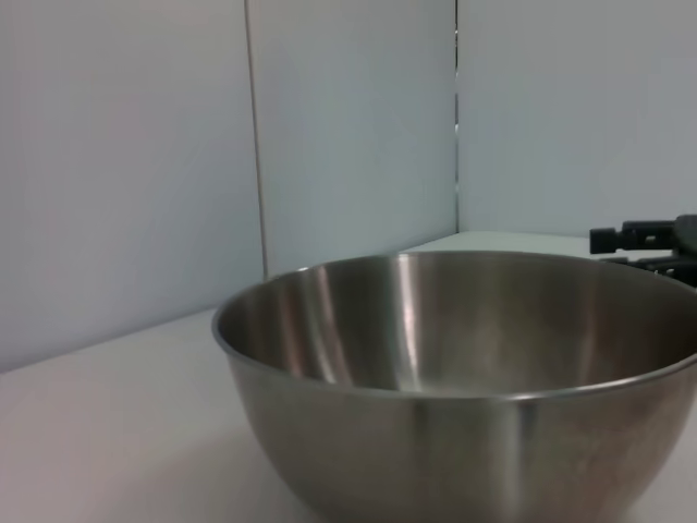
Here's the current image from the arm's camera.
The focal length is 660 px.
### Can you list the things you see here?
I see a metal bowl on a white surface, pale wall panels behind it, and part of a black device at the right edge.

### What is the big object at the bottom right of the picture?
It is a shiny stainless steel bowl.

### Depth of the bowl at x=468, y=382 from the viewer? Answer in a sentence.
The image puts the bowl at x=468, y=382 at a depth of 39 centimetres.

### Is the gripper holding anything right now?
Nothing that can be seen

